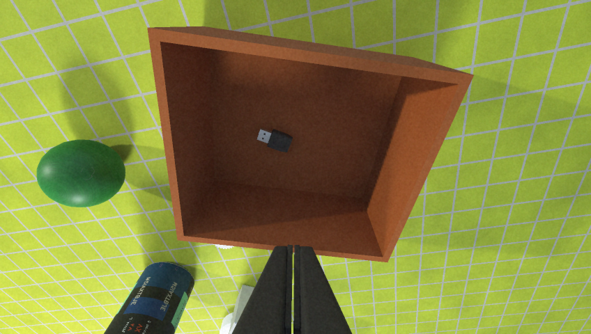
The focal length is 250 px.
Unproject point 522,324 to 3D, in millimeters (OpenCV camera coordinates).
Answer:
(381, 265, 422)

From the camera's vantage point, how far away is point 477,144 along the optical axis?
262mm

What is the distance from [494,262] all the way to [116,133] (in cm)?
50.0

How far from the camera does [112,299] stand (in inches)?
16.06

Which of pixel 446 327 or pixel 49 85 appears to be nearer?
pixel 49 85

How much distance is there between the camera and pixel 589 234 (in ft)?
1.051

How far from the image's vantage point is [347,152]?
26.6cm

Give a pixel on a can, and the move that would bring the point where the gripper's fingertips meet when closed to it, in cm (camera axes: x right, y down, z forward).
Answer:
(155, 301), offset (-17.1, 12.3, 18.8)

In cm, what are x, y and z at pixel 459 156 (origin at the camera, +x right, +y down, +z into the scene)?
(17.6, -1.2, 26.9)

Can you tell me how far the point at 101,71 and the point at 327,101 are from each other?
0.212 meters

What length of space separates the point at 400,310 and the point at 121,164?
1.467 ft

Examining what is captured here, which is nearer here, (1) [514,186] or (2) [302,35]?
(2) [302,35]

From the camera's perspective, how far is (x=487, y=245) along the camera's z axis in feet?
1.095

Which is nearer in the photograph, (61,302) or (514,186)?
(514,186)

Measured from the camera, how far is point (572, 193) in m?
0.290

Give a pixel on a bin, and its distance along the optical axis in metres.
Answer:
(332, 152), 0.266 metres

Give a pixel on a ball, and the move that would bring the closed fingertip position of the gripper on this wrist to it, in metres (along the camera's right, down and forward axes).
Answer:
[81, 173], offset (-0.188, -0.036, 0.101)

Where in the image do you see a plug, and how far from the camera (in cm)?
(275, 139), 25.0 cm

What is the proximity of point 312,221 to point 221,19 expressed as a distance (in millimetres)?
197

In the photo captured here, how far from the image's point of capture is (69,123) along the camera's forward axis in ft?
0.849

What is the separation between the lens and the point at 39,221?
327 mm
